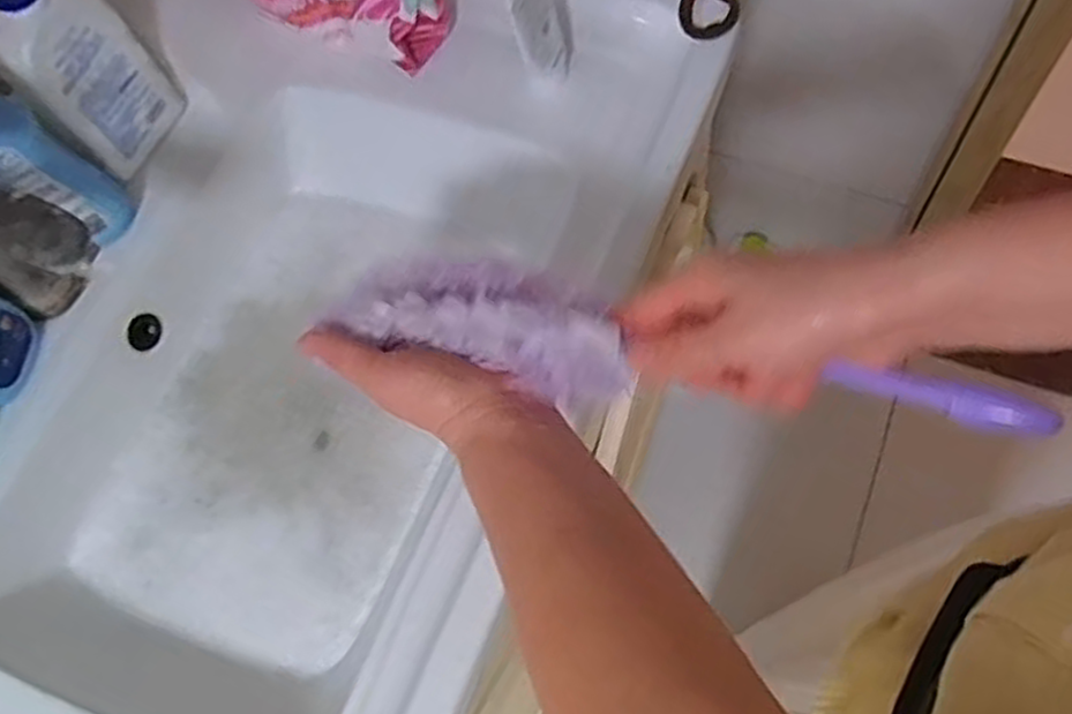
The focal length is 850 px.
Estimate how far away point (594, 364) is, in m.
0.378
